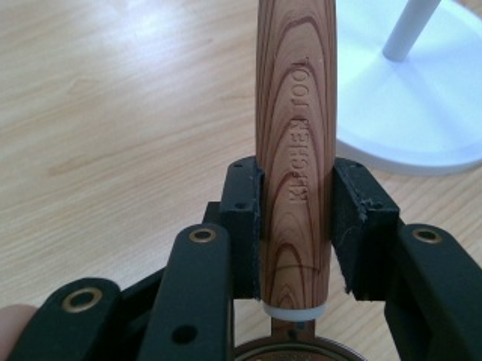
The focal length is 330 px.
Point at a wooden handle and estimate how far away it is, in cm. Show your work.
Pixel: (295, 21)
Endpoints: (256, 154), (333, 154)
Apparent size = 333 - 256 = 77 px
Physical size ≈ 2.0 cm
Distance = focal length × physical size / apparent size = 330 × 2.0 / 77 = 8.6 cm
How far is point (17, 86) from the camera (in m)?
0.220
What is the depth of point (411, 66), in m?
0.255
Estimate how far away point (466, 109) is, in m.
0.239
